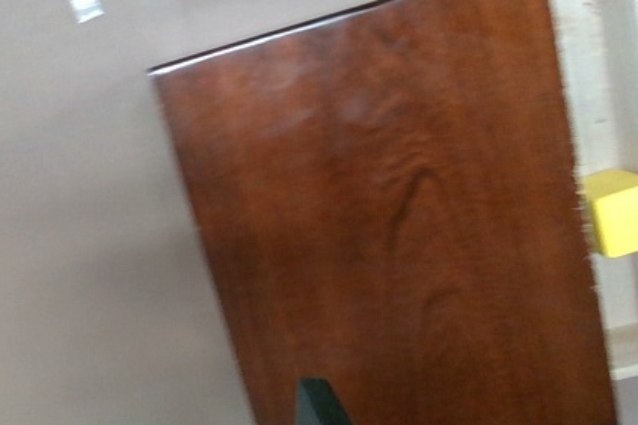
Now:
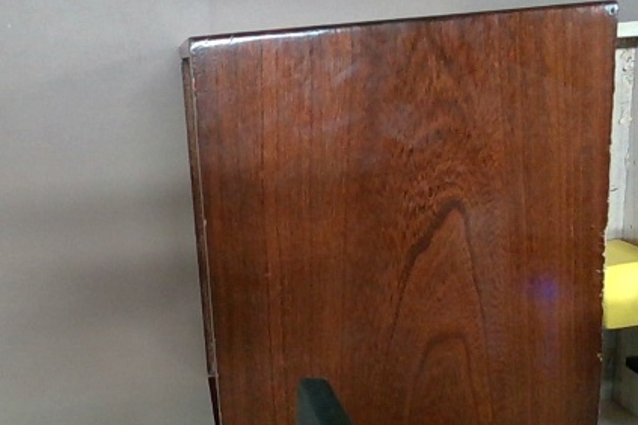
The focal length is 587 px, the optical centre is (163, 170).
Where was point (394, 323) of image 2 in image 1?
[389, 289]
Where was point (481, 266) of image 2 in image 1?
[462, 223]
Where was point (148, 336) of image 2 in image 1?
[189, 329]
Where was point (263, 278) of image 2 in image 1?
[259, 268]
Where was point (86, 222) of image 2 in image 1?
[112, 235]
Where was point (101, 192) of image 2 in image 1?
[120, 206]
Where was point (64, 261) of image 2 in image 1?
[99, 274]
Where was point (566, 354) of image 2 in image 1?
[563, 291]
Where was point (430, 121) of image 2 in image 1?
[385, 100]
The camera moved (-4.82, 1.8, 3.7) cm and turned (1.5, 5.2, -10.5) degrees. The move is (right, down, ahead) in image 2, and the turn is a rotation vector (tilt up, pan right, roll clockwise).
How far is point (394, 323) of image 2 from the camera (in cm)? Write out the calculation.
In image 1: (389, 289)
Lens distortion: small
Without the rotation = (389, 289) rotated by (-1.5, -5.2, 10.5) degrees = (305, 335)
Disparity in x = 305 - 394 = -89 px
Pixels from centre = 305 - 163 = 142 px
Depth = (focal length · move right - pixels from centre · move ahead) / disparity = (587 · (-4.82) - 142 · 3.7) / (-89) = (-2829.34 - 525.4) / (-89) = -3354.74 / (-89) = 37.7 cm
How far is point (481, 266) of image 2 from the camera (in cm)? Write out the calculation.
In image 1: (462, 223)
Lens distortion: small
Without the rotation = (462, 223) rotated by (-1.5, -5.2, 10.5) degrees = (384, 283)
Disparity in x = 384 - 481 = -97 px
Pixels from centre = 384 - 163 = 221 px
Depth = (focal length · move right - pixels from centre · move ahead) / disparity = (587 · (-4.82) - 221 · 3.7) / (-97) = (-2829.34 - 817.7) / (-97) = -3647.04 / (-97) = 37.6 cm
